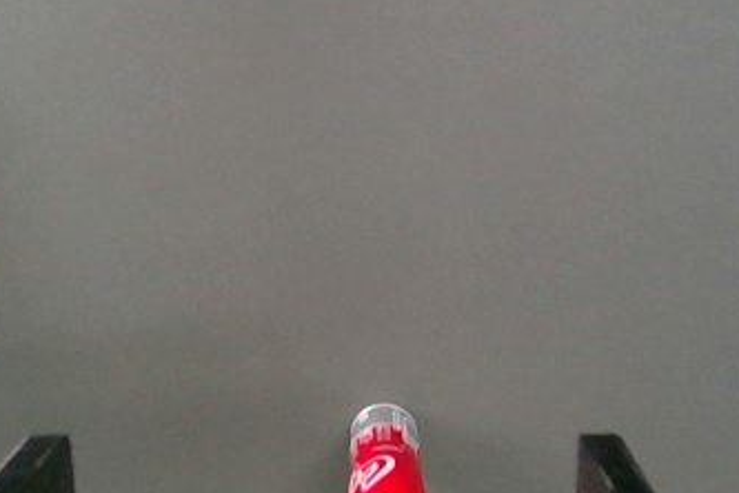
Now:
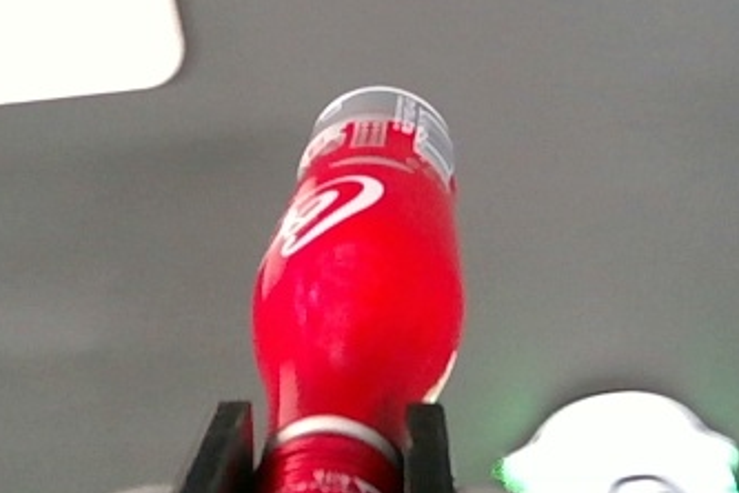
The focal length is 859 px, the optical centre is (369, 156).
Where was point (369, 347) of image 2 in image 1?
moved
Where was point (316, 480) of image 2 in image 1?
moved
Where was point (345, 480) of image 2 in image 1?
moved
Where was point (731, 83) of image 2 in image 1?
[498, 354]
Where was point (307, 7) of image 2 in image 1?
[100, 287]
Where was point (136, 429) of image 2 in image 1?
out of view
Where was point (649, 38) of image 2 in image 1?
[418, 314]
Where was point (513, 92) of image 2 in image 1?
[296, 365]
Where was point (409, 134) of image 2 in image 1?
moved
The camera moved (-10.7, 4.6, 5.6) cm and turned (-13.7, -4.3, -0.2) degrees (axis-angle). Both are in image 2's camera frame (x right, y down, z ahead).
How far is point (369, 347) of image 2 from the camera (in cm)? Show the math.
In image 1: it moved, so can't triangulate
Depth ≈ 15.5 cm
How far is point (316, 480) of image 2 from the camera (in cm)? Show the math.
In image 1: it moved, so can't triangulate
Depth ≈ 12.7 cm
